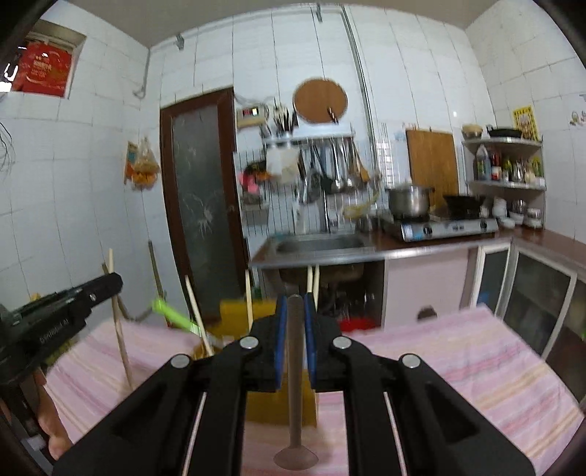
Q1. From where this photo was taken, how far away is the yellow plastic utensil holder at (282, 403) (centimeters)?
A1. 22.2cm.

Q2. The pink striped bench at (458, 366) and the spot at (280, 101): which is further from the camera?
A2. The spot at (280, 101).

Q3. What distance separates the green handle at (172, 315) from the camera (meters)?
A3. 0.271m.

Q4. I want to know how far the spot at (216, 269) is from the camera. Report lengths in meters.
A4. 1.666m.

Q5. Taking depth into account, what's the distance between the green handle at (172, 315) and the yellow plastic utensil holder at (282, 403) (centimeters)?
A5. 18.8cm.

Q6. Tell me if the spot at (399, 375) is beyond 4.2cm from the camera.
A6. Yes.

